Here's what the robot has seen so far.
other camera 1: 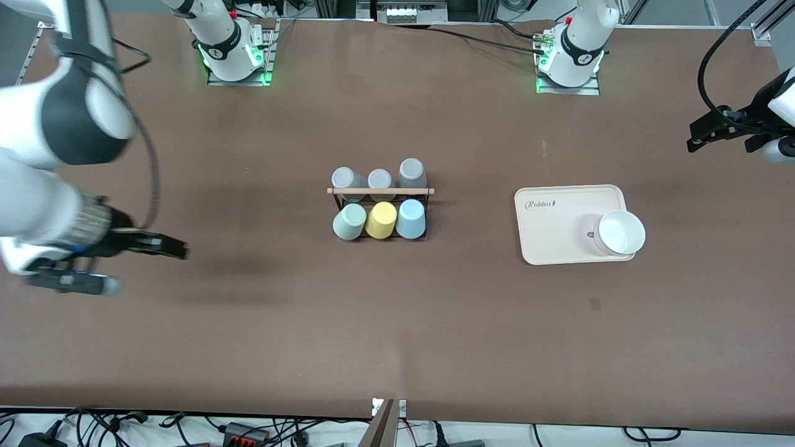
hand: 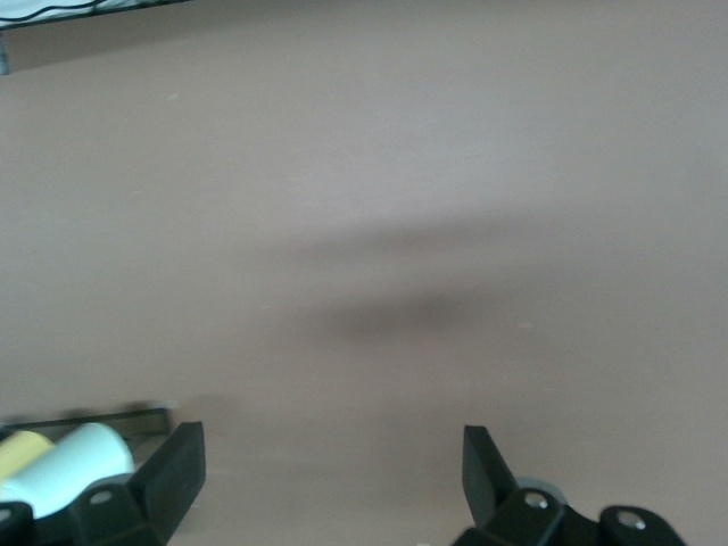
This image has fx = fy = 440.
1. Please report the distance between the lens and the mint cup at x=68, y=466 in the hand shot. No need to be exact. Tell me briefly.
41 cm from the camera.
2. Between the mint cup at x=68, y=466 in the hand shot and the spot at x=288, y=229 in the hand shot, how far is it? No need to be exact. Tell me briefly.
Around 31 cm, point to point.
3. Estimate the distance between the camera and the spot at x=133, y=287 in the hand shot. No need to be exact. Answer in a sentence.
The spot at x=133, y=287 in the hand shot sits about 51 cm away.
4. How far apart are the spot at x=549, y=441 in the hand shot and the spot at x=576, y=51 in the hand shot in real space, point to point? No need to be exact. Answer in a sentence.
They're about 42 cm apart.
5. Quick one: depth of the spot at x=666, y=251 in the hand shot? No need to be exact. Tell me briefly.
About 45 cm.
